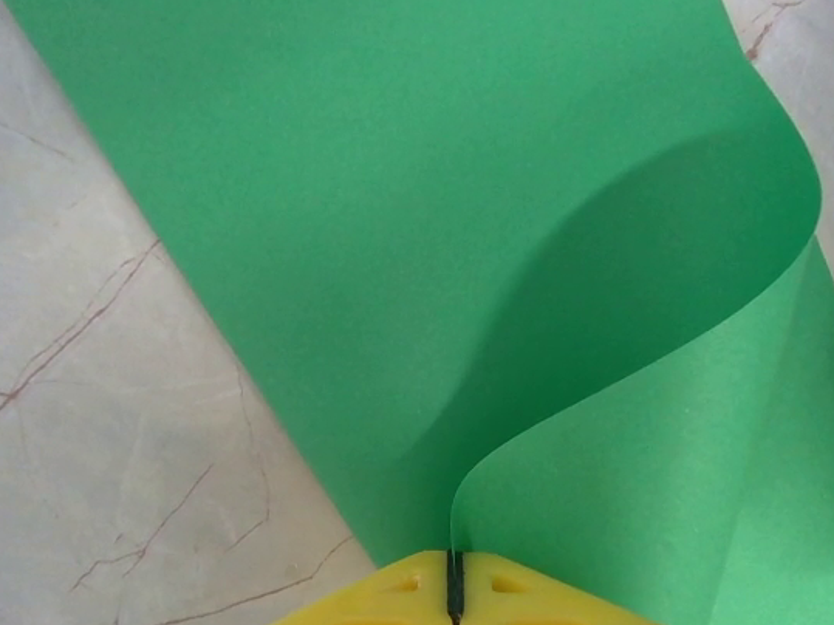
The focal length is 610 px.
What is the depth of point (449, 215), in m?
0.094
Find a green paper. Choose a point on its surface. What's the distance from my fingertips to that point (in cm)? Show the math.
Where the fingertips would meet: pixel (457, 589), depth: about 9.3 cm
Green paper: pixel (489, 226), depth: about 9.5 cm
Ahead = object depth - fingertip depth = 9.5 - 9.3 = 0.2 cm
Right of the fingertips: about 0.5 cm
Down from the fingertips: about -5.6 cm
Distance = sqrt(ahead^2 + right^2 + down^2) = sqrt(0.2^2 + 0.5^2 + (-5.6)^2) = 5.6 cm
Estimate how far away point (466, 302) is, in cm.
9.6
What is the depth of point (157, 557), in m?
0.092
